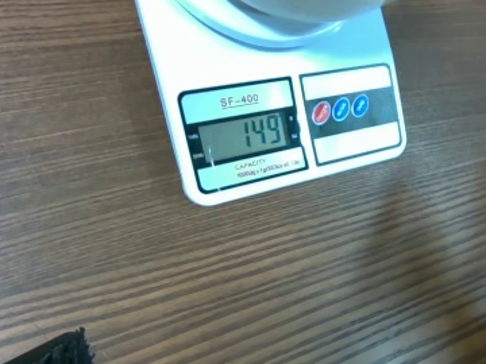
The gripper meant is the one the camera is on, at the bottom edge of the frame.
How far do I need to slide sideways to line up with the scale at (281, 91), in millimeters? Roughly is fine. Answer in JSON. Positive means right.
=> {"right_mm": -14}
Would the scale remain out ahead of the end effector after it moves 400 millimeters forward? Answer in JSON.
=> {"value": false}
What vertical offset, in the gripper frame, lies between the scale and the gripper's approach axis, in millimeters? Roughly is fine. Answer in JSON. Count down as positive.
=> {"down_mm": -20}
